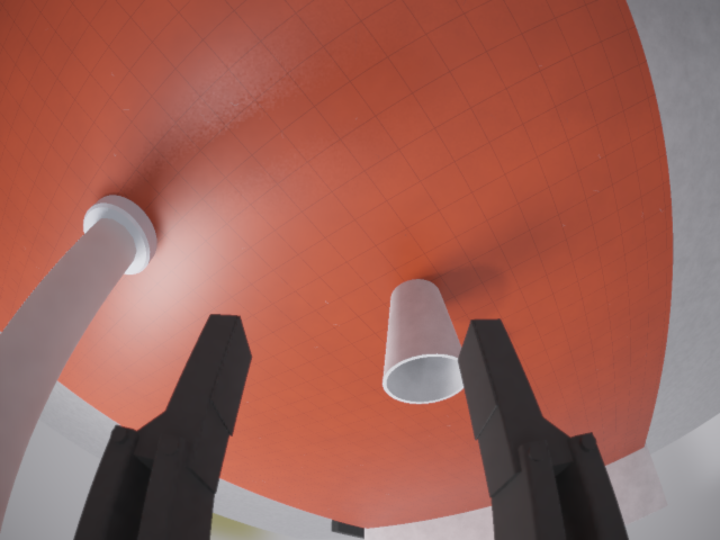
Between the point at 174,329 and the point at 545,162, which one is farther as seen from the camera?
the point at 174,329

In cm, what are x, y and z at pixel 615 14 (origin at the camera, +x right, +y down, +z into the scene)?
(20.9, -20.9, 17.7)

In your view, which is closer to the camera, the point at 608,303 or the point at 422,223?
the point at 422,223

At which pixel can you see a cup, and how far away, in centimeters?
(421, 338), 27.7 centimeters

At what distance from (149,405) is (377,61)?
2.212 feet

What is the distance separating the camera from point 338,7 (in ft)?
0.656

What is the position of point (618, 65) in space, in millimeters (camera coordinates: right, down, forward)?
(219, -173, 205)

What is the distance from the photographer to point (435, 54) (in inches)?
8.66

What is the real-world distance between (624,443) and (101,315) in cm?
123.4

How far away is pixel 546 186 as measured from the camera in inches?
11.07

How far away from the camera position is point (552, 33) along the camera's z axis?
0.199m

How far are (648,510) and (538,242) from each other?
3.495 feet

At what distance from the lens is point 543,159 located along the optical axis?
0.871 feet

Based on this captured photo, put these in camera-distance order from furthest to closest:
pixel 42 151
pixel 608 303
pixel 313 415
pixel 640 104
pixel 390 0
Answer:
pixel 313 415, pixel 608 303, pixel 42 151, pixel 640 104, pixel 390 0

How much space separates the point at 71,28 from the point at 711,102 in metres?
1.553

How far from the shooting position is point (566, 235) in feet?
1.024

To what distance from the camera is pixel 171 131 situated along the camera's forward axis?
0.838 feet

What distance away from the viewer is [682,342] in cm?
139.9
